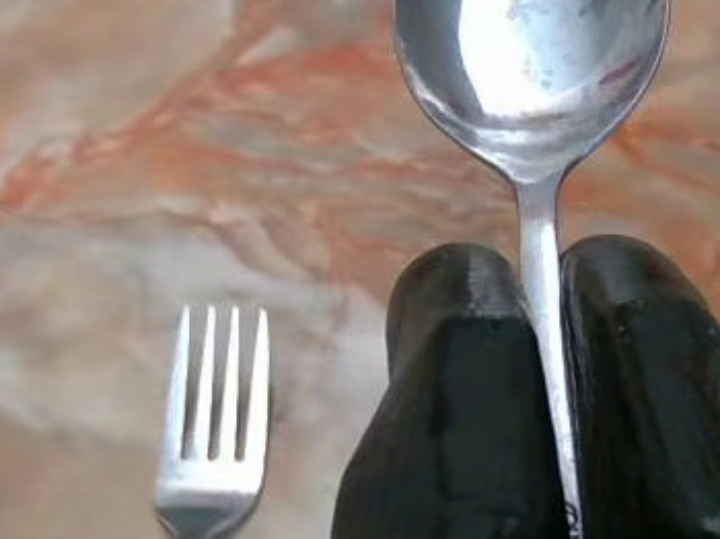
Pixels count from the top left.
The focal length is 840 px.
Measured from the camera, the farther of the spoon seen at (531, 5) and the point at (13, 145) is the point at (13, 145).
